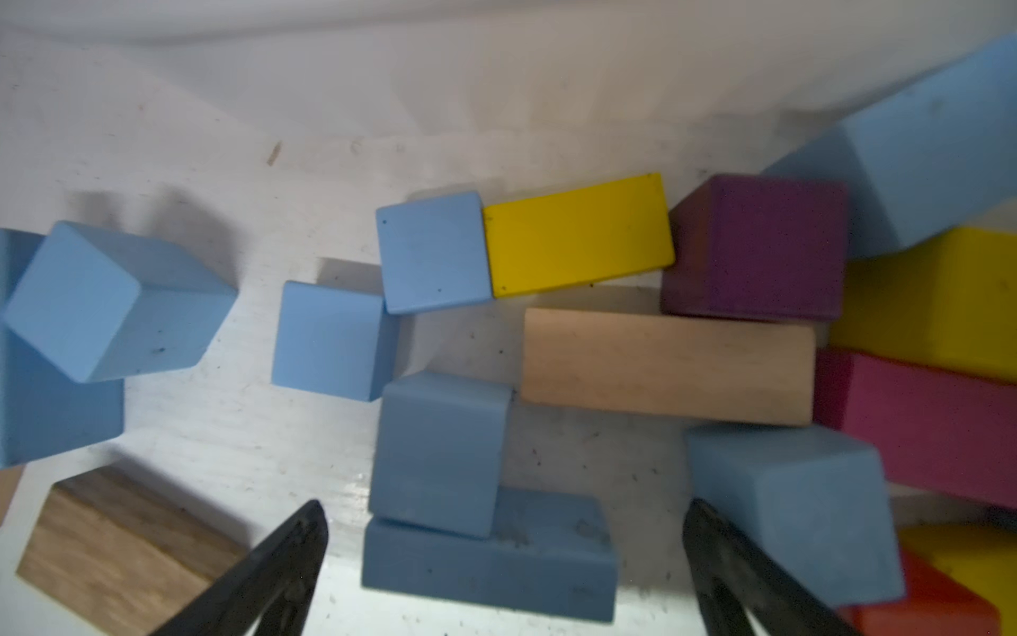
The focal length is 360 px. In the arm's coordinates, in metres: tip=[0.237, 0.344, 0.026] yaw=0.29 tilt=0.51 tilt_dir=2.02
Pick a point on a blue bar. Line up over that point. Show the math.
Blue bar: pixel (489, 567)
Where the gripper would land: (507, 519)
Error right in the image ≈ -0.003 m
Error up in the image ≈ -0.006 m
Image right, in the arm's axes = (cos(yaw), sin(yaw)) = (cos(0.29), sin(0.29)) = (0.958, 0.286)
Image up, in the arm's axes = (-sin(yaw), cos(yaw)) = (-0.286, 0.958)
Move = error right × image right + error up × image up = -0.003 × (0.958, 0.286) + (-0.006) × (-0.286, 0.958) = (-0.001, -0.007) m
Target = tip + move = (0.237, 0.344) + (-0.001, -0.007) = (0.236, 0.337) m
Length of the move = √((-0.001)² + (-0.007)²) = 0.007 m
Lined up before the move (within 0.02 m)? 0.007 < 0.02, so yes
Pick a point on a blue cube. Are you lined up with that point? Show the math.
Blue cube: pixel (439, 452)
Where the gripper would land: (507, 519)
Error right in the image ≈ -0.015 m
Error up in the image ≈ 0.020 m
Image right, in the arm's axes = (cos(yaw), sin(yaw)) = (cos(0.29), sin(0.29)) = (0.958, 0.286)
Image up, in the arm's axes = (-sin(yaw), cos(yaw)) = (-0.286, 0.958)
Move = error right × image right + error up × image up = -0.015 × (0.958, 0.286) + 0.020 × (-0.286, 0.958) = (-0.020, 0.015) m
Target = tip + move = (0.237, 0.344) + (-0.020, 0.015) = (0.217, 0.359) m
Length of the move = √((-0.020)² + 0.015²) = 0.025 m
Lined up (within 0.02 m)? 0.025 ≥ 0.02, so no
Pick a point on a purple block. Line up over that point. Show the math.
Purple block: pixel (754, 247)
Where the gripper would land: (507, 519)
Error right in the image ≈ 0.056 m
Error up in the image ≈ 0.064 m
Image right, in the arm's axes = (cos(yaw), sin(yaw)) = (cos(0.29), sin(0.29)) = (0.958, 0.286)
Image up, in the arm's axes = (-sin(yaw), cos(yaw)) = (-0.286, 0.958)
Move = error right × image right + error up × image up = 0.056 × (0.958, 0.286) + 0.064 × (-0.286, 0.958) = (0.035, 0.077) m
Target = tip + move = (0.237, 0.344) + (0.035, 0.077) = (0.272, 0.421) m
Length of the move = √(0.035² + 0.077²) = 0.085 m
Lined up before the move (within 0.02 m)? 0.085 ≥ 0.02, so no
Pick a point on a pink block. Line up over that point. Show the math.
Pink block: pixel (924, 430)
Where the gripper would land: (507, 519)
Error right in the image ≈ 0.103 m
Error up in the image ≈ 0.024 m
Image right, in the arm's axes = (cos(yaw), sin(yaw)) = (cos(0.29), sin(0.29)) = (0.958, 0.286)
Image up, in the arm's axes = (-sin(yaw), cos(yaw)) = (-0.286, 0.958)
Move = error right × image right + error up × image up = 0.103 × (0.958, 0.286) + 0.024 × (-0.286, 0.958) = (0.092, 0.052) m
Target = tip + move = (0.237, 0.344) + (0.092, 0.052) = (0.329, 0.396) m
Length of the move = √(0.092² + 0.052²) = 0.106 m
Lined up before the move (within 0.02 m)? 0.106 ≥ 0.02, so no
